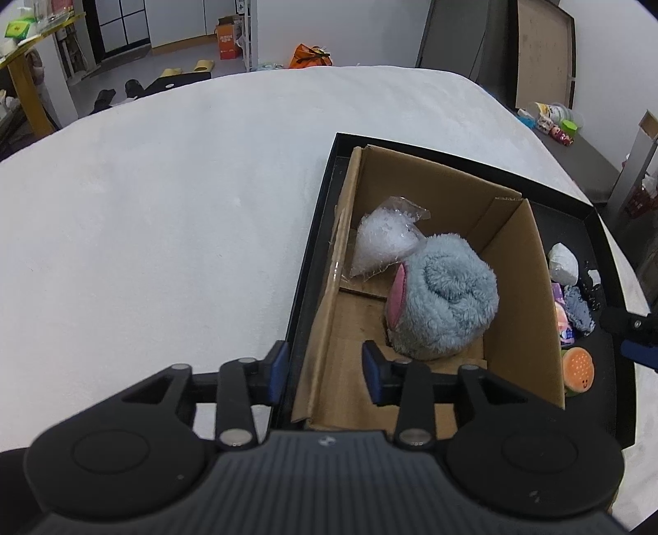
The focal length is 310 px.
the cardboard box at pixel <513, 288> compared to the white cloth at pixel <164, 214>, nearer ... the cardboard box
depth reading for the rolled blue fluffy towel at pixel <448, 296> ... 189 millimeters
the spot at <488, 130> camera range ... 440 millimeters
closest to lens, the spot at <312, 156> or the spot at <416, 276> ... the spot at <416, 276>
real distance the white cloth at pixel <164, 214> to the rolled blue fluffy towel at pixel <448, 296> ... 288 millimeters
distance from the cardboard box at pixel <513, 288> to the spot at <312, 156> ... 270 millimeters
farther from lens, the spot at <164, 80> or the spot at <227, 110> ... the spot at <164, 80>
